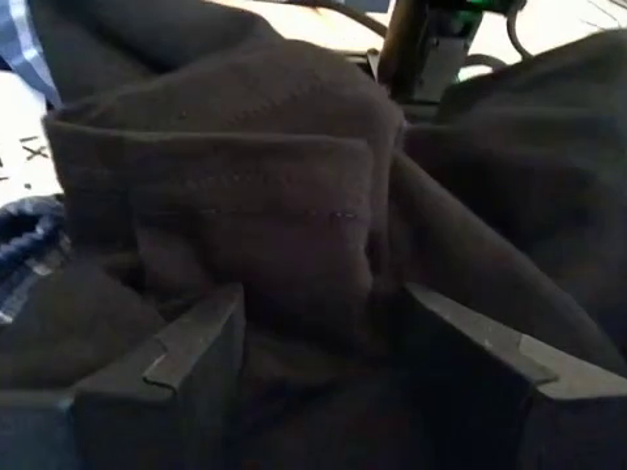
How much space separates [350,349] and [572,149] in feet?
0.273

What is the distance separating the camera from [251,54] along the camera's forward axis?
0.114m

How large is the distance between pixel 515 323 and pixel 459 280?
1.5cm

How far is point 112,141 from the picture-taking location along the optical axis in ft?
0.339

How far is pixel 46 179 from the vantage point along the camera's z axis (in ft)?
0.483

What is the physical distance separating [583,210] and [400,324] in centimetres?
5.7

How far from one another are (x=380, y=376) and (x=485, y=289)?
3.2 cm

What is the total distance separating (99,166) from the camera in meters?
0.106

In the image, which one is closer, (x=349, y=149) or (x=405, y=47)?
(x=349, y=149)

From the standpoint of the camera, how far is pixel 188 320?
8.0 cm

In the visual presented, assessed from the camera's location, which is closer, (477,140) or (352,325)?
(352,325)

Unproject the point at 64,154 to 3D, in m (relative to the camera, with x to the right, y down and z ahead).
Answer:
(-0.065, -0.021, 0.107)

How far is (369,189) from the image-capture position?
0.345 ft

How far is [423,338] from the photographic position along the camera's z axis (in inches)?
3.73

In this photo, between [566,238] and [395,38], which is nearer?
[566,238]

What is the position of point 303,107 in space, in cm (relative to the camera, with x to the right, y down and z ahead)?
(-0.3, -3.2, 10.8)

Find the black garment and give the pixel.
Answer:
[256, 196]

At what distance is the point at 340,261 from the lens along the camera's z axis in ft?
0.336
